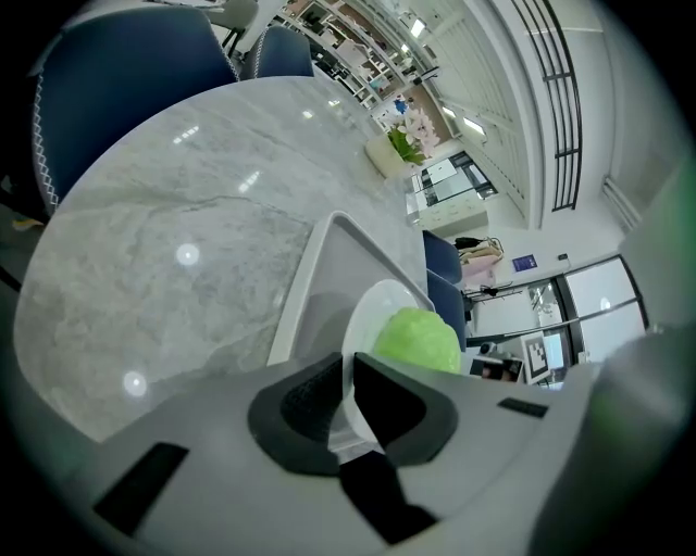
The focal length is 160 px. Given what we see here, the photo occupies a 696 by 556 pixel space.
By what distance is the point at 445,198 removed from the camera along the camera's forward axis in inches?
167.57

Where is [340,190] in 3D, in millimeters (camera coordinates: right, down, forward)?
(-10, -152, 270)

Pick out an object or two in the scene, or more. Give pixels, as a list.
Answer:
- vegetable (419, 339)

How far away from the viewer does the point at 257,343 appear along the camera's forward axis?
0.124 meters

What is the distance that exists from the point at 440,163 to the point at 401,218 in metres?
6.495

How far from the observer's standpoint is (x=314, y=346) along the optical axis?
15.2 cm

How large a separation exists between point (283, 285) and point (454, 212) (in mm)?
4485

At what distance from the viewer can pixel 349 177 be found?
0.997ft

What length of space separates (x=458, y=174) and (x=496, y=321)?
15.161 ft

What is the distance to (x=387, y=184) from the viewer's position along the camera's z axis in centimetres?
46.6

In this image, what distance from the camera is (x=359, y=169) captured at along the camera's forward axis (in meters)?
0.348

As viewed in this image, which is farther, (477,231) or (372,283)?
(477,231)

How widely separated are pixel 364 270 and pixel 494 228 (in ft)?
14.735

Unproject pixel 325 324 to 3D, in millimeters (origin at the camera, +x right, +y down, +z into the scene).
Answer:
(-22, 51, 170)

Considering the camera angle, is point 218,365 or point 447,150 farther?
point 447,150

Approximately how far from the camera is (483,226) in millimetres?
3177

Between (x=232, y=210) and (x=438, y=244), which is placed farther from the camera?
(x=438, y=244)

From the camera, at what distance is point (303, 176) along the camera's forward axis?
0.212 metres
